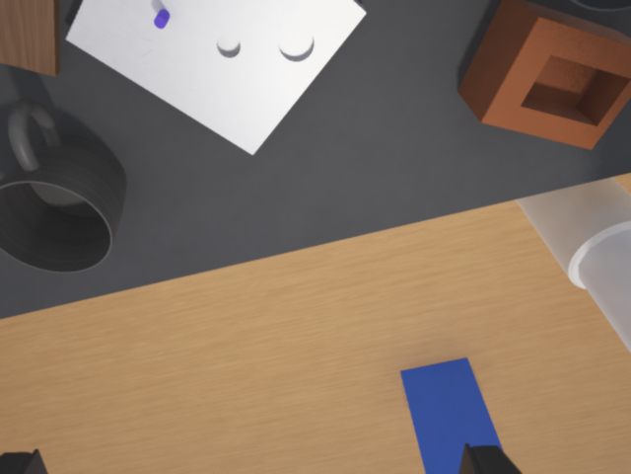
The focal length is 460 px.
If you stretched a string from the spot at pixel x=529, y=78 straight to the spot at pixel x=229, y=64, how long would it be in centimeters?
18 cm
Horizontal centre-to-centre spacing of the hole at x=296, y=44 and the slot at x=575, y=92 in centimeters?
17 cm
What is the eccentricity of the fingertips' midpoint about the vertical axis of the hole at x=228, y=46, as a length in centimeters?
3 cm
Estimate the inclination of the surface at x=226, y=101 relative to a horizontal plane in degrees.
0 degrees
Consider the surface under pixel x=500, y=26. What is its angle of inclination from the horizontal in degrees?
90 degrees
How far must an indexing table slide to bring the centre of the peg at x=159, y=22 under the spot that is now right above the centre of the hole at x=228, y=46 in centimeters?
4 cm
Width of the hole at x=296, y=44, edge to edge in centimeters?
2 cm
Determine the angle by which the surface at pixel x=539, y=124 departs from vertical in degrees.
90 degrees
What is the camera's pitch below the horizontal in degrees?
49 degrees
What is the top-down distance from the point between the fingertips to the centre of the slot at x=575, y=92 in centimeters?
19 cm
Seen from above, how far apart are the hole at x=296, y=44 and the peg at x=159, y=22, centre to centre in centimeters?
8 cm
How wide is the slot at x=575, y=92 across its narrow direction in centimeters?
3 cm
